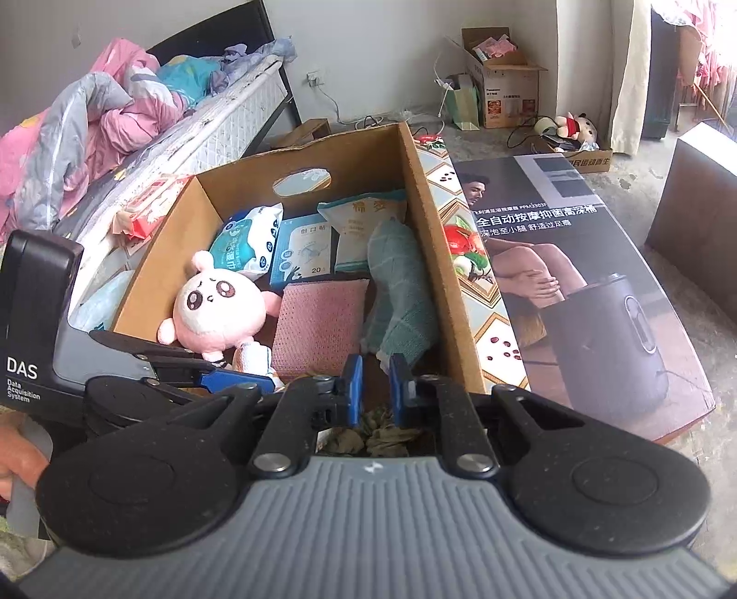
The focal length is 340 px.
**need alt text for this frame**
Gripper reaching toward a cardboard box holding a pink plush toy, packets and cloths.

**What distance separates the large printed carton at [576, 286] from the camera?**
The large printed carton at [576, 286] sits about 38.1 cm away.

**The crumpled green patterned cloth at [383, 433] is how far from the camera?**
The crumpled green patterned cloth at [383, 433] sits about 23.6 cm away.

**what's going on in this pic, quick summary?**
A black and grey gripper is held over an open cardboard box of soft goods and packets in a bedroom, with a large printed product box beside it and an unmade bed behind.

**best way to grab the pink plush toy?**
Gentle squeeze around its head or body.

**camera to the spot at pixel [379, 149] distance pls**
Around 40.7 cm.

